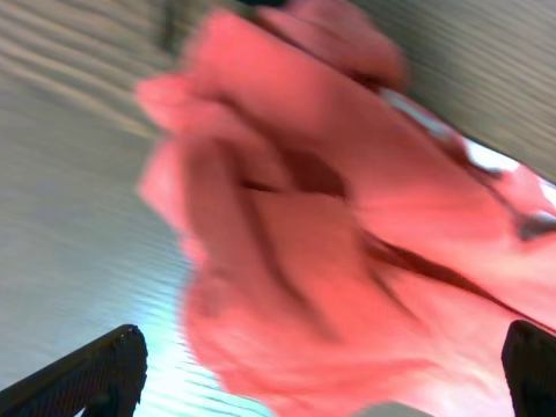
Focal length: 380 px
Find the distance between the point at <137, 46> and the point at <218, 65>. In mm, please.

53 millimetres

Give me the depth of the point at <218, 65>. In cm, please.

19.7 centimetres

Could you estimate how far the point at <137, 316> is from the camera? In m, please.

0.215 metres

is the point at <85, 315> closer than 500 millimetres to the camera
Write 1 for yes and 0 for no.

1

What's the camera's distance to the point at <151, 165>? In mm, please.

216 millimetres

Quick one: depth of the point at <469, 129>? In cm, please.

22.5 centimetres

